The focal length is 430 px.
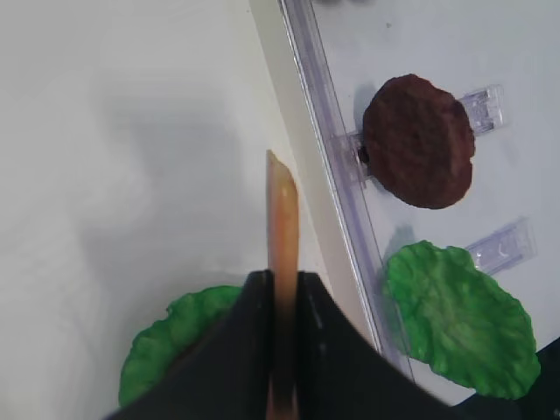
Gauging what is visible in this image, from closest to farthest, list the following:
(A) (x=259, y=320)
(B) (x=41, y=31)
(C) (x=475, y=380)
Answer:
(A) (x=259, y=320)
(B) (x=41, y=31)
(C) (x=475, y=380)

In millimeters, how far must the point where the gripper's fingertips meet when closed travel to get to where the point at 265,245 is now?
171

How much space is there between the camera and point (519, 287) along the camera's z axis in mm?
388

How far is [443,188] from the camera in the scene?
0.850 ft

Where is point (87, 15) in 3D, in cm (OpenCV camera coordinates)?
(-11.2, -10.1, 24.9)

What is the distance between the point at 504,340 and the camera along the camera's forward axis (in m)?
0.272

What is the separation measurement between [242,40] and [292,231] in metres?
0.221

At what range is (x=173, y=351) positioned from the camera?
0.820 feet

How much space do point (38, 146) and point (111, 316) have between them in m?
0.107

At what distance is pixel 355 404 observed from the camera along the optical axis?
0.061m

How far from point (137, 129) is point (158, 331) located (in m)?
0.120

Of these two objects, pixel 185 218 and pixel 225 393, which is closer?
pixel 225 393

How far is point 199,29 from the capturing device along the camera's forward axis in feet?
0.893

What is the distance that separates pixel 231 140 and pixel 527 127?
0.277 m

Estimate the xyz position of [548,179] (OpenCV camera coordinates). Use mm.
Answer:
(249, -10, 403)

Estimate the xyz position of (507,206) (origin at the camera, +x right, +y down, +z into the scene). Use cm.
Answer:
(20.2, 1.4, 38.4)

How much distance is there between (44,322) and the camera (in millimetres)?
244

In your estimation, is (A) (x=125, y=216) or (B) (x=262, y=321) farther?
(A) (x=125, y=216)

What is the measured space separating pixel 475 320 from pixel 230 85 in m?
0.223

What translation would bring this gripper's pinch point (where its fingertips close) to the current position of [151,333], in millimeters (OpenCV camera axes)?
(-74, 53, 124)

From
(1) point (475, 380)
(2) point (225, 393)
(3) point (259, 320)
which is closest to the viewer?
(2) point (225, 393)

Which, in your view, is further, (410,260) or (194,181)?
(410,260)

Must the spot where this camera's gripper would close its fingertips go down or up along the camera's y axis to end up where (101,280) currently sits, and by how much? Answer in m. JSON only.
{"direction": "down", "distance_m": 0.025}

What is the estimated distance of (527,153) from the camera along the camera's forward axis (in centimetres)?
39.1

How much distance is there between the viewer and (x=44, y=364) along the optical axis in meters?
0.245

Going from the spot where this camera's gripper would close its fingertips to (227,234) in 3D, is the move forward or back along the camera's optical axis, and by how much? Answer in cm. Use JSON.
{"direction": "forward", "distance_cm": 16.1}

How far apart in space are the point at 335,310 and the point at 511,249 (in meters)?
0.350
